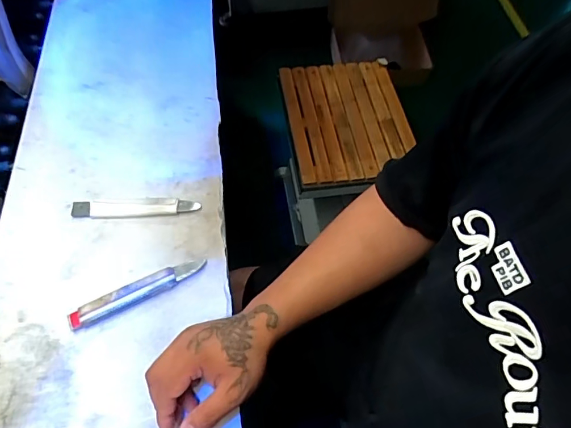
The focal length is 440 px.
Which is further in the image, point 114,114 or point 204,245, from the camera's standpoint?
point 114,114

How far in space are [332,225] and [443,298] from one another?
193 mm

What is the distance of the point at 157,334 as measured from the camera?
521 millimetres

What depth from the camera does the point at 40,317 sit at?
526 millimetres

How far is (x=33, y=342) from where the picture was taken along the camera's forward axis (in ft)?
1.673

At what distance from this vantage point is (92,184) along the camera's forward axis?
2.026 feet

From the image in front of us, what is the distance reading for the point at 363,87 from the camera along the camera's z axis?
109.0cm

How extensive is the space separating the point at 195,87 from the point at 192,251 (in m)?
0.313

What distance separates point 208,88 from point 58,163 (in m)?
0.256

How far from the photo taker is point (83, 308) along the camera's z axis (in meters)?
0.518

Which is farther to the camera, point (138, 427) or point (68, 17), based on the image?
point (68, 17)

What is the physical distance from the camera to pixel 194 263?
21.99 inches

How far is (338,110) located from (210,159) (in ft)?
1.611

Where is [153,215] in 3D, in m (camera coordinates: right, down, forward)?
(-0.177, 0.002, 0.595)

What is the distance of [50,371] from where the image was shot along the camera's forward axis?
493 mm

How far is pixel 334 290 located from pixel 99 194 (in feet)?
1.161

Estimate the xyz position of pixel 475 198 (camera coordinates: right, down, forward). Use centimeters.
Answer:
(13.8, -1.1, 32.4)

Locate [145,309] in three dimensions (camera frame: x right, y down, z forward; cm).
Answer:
(-16.7, 11.4, 53.0)

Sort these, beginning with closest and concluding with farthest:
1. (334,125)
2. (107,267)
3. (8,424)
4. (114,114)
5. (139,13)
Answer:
(8,424) → (107,267) → (114,114) → (139,13) → (334,125)

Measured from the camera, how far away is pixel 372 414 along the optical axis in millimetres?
475

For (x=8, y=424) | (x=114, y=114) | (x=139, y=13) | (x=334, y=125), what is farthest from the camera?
(x=334, y=125)

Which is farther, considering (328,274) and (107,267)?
(107,267)

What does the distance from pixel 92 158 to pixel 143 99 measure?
0.142 metres
